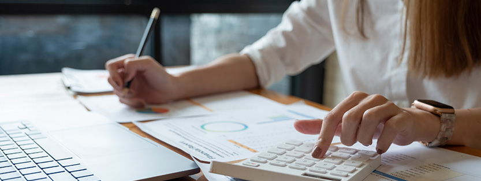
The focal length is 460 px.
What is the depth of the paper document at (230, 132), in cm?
75.5
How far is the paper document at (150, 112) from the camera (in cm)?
91.2
